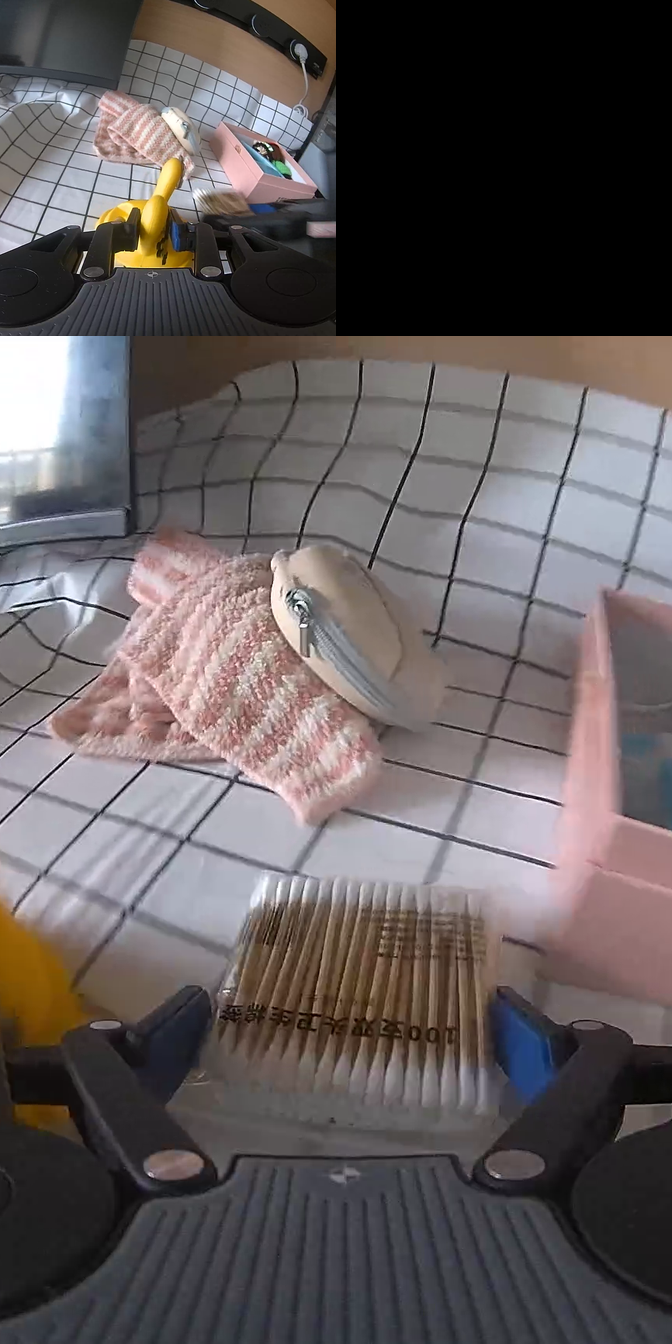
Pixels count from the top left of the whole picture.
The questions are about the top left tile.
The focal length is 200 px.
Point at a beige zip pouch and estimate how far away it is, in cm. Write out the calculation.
Position in the image: (181, 129)
Edge pixels: (168, 107), (199, 151)
Size in pixels = sqrt((199 - 168)^2 + (151 - 107)^2) = 54 px
Real size ≈ 9.1 cm
Depth = focal length * real size / size in pixels = 200 * 9.1 / 54 = 33.7 cm
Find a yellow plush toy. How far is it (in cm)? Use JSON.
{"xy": [162, 203], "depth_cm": 12.3}
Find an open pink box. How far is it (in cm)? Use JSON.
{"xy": [265, 161], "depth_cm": 37.1}
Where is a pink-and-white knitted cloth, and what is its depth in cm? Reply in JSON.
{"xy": [135, 134], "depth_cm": 32.1}
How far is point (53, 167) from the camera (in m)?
0.250
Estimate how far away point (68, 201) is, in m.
0.215
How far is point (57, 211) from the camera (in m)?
0.199
